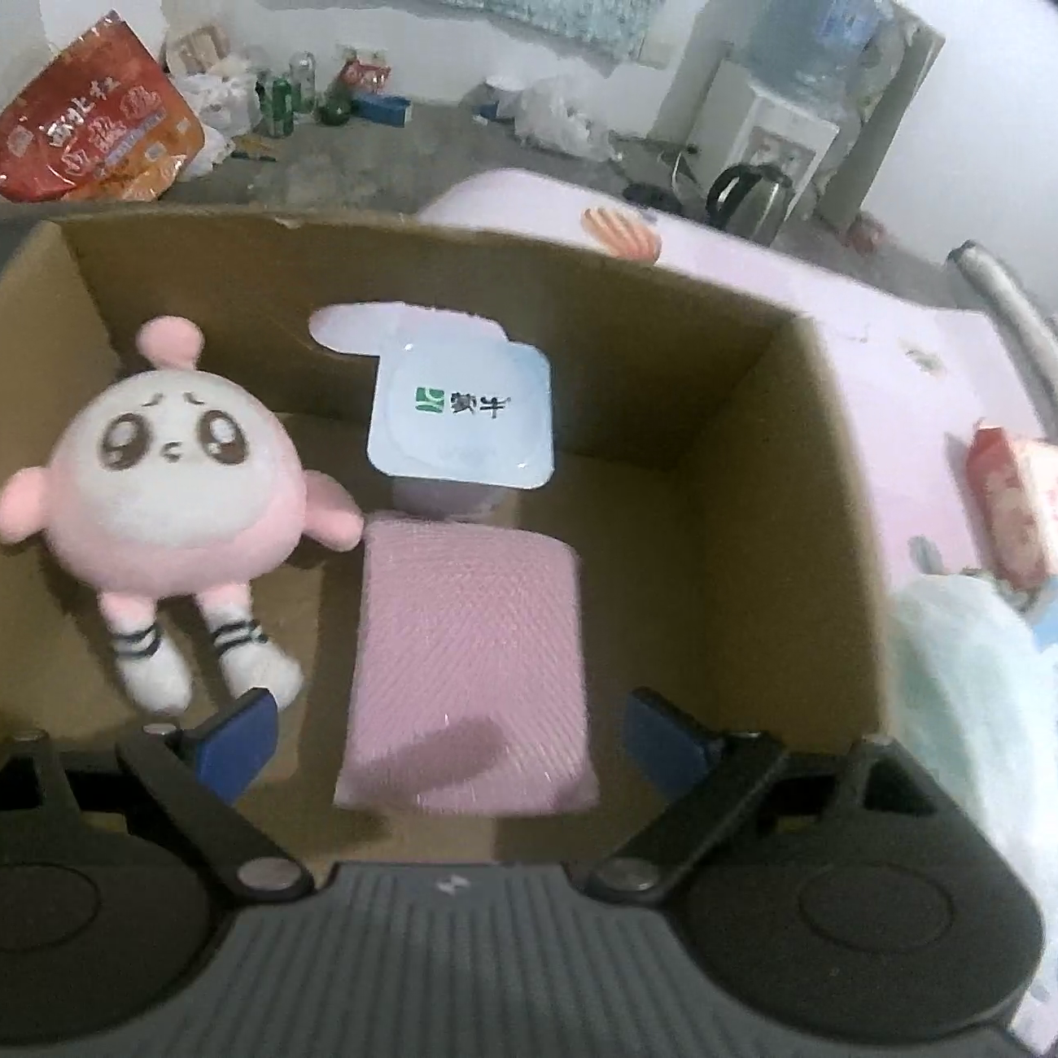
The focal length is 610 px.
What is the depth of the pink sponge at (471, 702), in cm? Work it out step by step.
Actual size ≈ 10.1 cm
Opposite edges: (465, 813), (481, 526)
Apparent size = √((481 − 465)² + (813 − 526)²) = 287 px
Depth = focal length × actual size / apparent size = 610 × 10.1 / 287 = 21.5 cm
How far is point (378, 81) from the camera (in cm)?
119.6
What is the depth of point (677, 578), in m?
0.252
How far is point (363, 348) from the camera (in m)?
0.221
